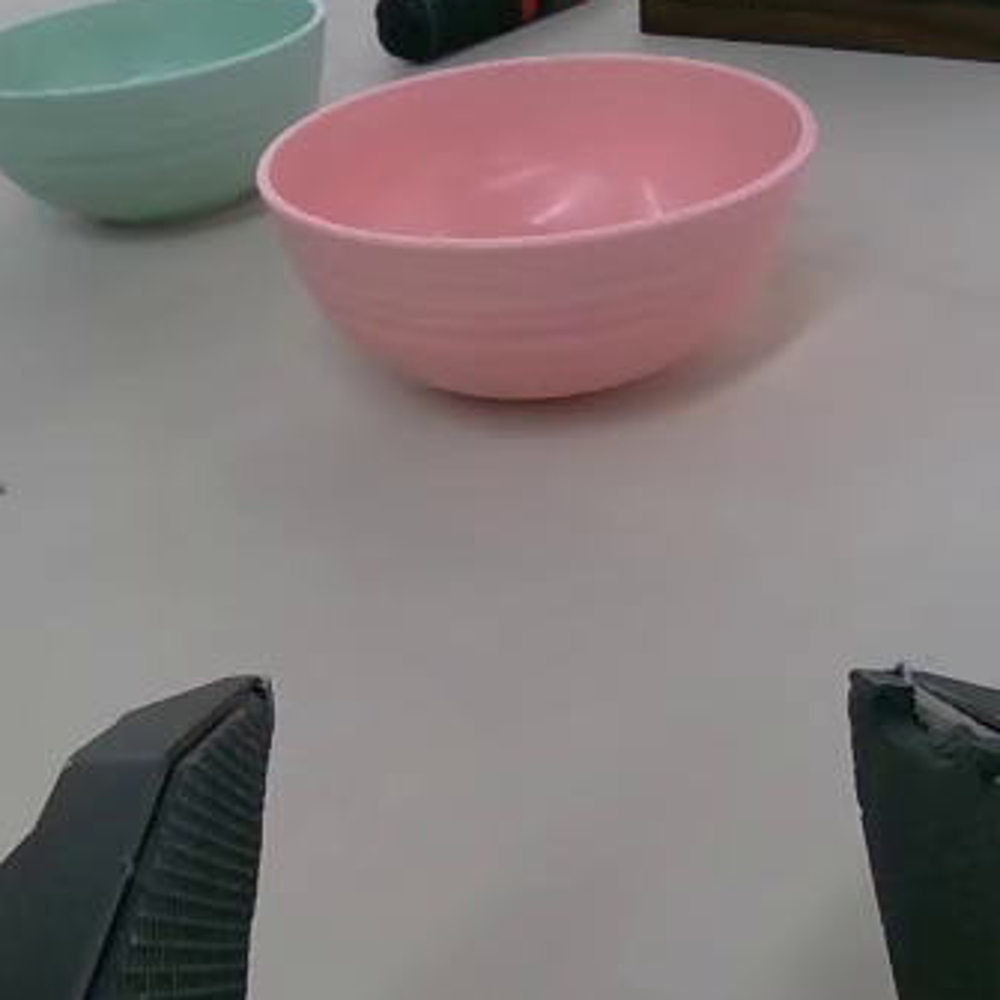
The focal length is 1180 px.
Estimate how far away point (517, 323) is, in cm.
25.1
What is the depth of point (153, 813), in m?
0.073
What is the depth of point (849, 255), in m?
0.335
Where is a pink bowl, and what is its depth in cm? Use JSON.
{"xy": [598, 282], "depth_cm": 24.1}
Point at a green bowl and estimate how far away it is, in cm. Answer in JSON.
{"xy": [132, 111], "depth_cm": 35.7}
